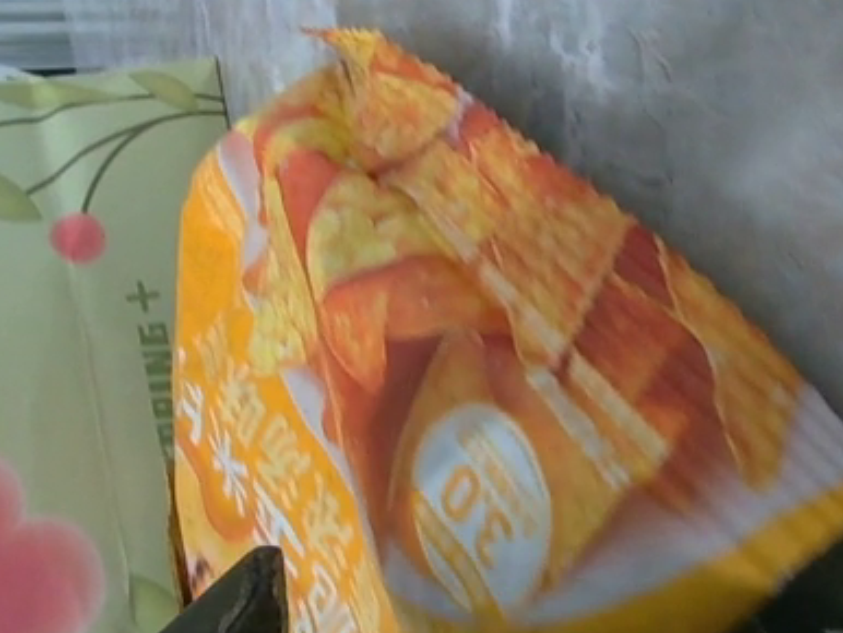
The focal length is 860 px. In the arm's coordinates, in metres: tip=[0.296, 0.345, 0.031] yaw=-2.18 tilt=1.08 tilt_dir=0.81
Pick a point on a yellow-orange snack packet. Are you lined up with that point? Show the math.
Yellow-orange snack packet: pixel (529, 461)
Going straight down, the gripper lands at: (489, 595)
Error right in the picture ≈ 0.009 m
Error up in the picture ≈ 0.021 m
Picture right, in the arm's axes = (cos(yaw), sin(yaw)) = (cos(-2.18), sin(-2.18)) = (-0.572, -0.820)
Picture up, in the arm's axes = (-sin(yaw), cos(yaw)) = (0.820, -0.572)
Move = error right · picture right + error up · picture up = 0.009 · (-0.572, -0.820) + 0.021 · (0.820, -0.572) = (0.012, -0.019) m
Target = tip + move = (0.296, 0.345) + (0.012, -0.019) = (0.308, 0.326) m
Distance to move = √(0.012² + (-0.019)²) = 0.022 m
Lined up (within 0.02 m)? 0.022 ≥ 0.02, so no
